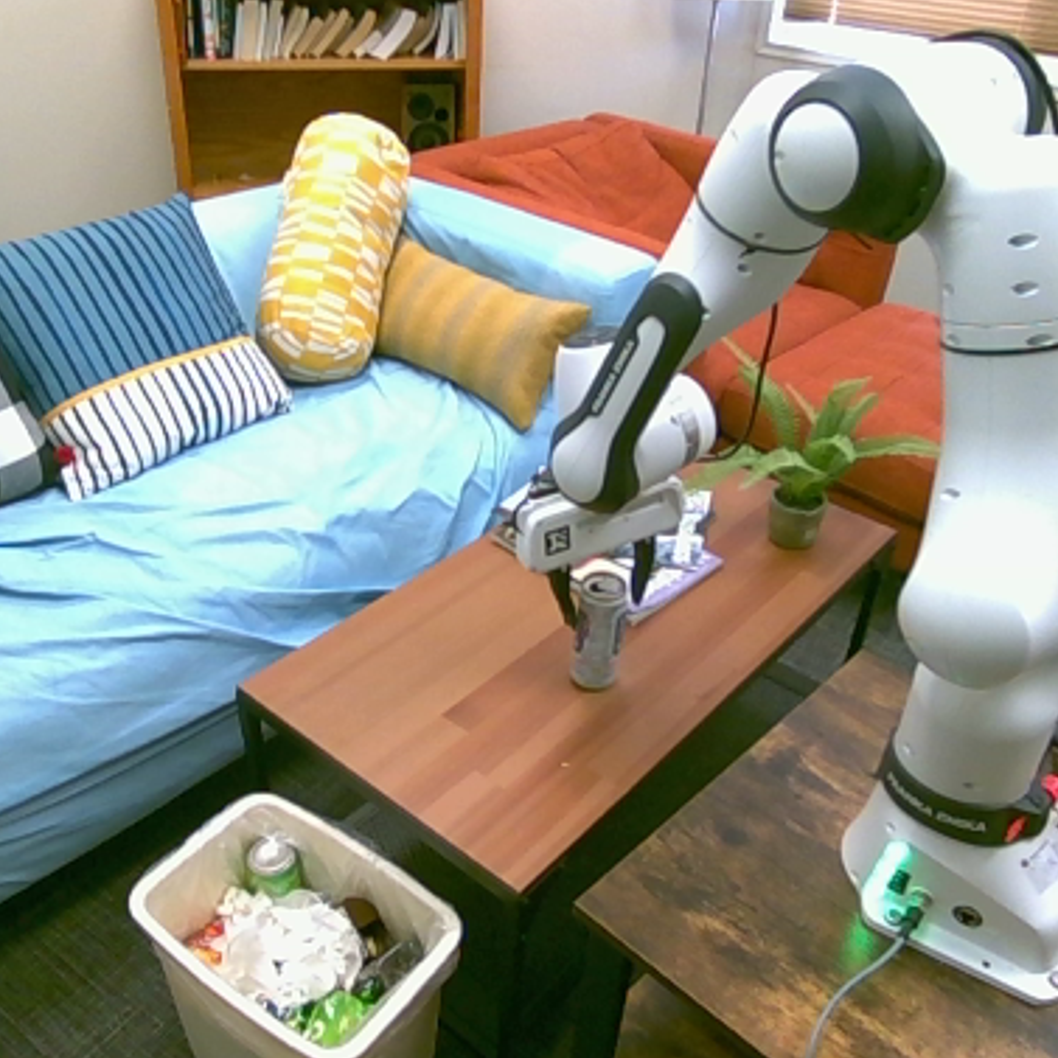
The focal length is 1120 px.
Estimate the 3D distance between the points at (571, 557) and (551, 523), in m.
0.06
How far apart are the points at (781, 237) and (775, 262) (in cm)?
2.5
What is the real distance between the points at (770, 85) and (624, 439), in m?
0.31
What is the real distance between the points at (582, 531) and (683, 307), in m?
0.36
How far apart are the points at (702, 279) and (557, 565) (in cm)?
41.1
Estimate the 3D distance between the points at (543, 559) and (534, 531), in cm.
3.9
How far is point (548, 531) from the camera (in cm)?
120.1
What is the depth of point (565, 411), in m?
1.14
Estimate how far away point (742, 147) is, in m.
0.84
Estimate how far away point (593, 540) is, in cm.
123.1
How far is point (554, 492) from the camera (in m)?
1.20
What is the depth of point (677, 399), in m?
1.07
